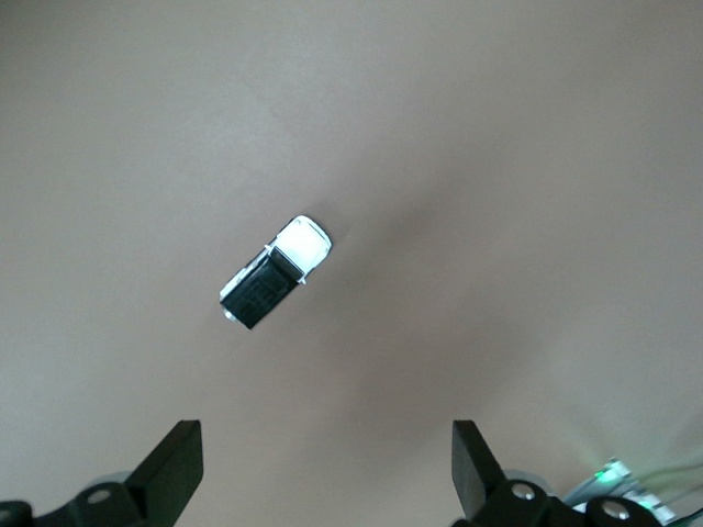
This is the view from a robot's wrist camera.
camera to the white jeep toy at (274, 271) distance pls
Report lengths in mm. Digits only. 430
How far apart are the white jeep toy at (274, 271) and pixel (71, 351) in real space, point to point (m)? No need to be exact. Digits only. 0.25
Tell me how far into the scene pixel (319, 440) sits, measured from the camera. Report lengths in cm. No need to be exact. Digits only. 53
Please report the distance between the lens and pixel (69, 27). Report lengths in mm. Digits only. 395
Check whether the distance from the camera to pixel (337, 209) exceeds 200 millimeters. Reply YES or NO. YES
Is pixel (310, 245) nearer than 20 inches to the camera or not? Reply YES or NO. YES
